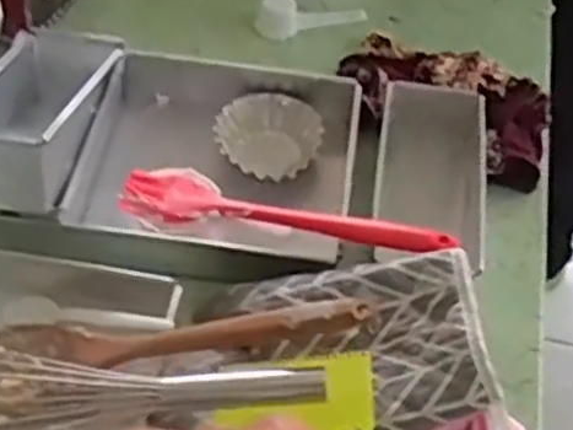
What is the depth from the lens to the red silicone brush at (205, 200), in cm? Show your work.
Opposite edges: (120, 198), (457, 239)
True span across the line of sight ~ 26.7 cm
Span in pixels = sqrt((457 - 120)**2 + (239 - 198)**2) = 339 px
Focal length ~ 890 px
Distance = focal length * true span / span in pixels = 890 * 26.7 / 339 = 70.1 cm
